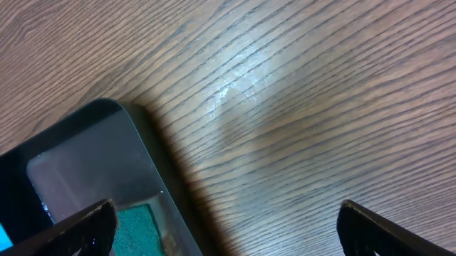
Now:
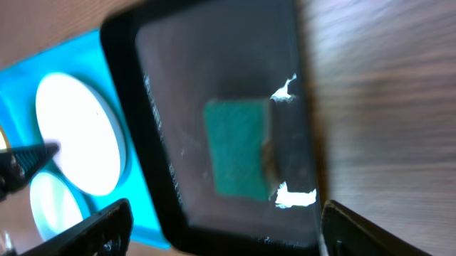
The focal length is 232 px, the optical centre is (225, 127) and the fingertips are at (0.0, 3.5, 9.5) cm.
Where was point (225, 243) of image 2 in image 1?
out of view
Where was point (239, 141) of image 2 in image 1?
[141, 241]
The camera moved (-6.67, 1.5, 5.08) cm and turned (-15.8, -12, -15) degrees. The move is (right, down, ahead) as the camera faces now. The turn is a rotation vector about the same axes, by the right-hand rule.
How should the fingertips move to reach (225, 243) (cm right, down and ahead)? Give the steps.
In image 1: out of view, so can't triangulate
Depth ≈ 27.8 cm
Right of the camera ≈ -0.1 cm
Down from the camera ≈ 14.1 cm
From the fingertips = (right, down, depth) - fingertips = (-0.1, 14.1, 27.8) - (0.0, 3.5, 9.5) = (-0.1, 10.6, 18.3) cm
Between the fingers? no
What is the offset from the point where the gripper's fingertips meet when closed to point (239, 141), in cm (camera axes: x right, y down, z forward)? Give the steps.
In image 1: (141, 241)
Lens distortion: small
Without the rotation = (141, 241) rotated by (15.8, 12, 15) degrees = (182, 150)
Shift in x = 182 - 239 = -57 px
Pixels from centre = 182 - 225 = -43 px
Depth = (focal length * move right - pixels from centre * move ahead) / shift = (232 * (-6.67) - (-43) * 5.08) / (-57) = (-1547.44 - (-218.44)) / (-57) = -1329 / (-57) = 23.3 cm
Right of the camera = (x - centre x) * depth / focal length = (239 - 225) * 23.3 / 232 = 1.4 cm
Down from the camera = (y - centre y) * depth / focal length = (141 - 127) * 23.3 / 232 = 1.4 cm
From the fingertips = (right, down, depth) - fingertips = (1.4, 1.4, 23.3) - (0.0, 3.5, 9.5) = (1.4, -2.1, 13.8) cm
Between the fingers? no
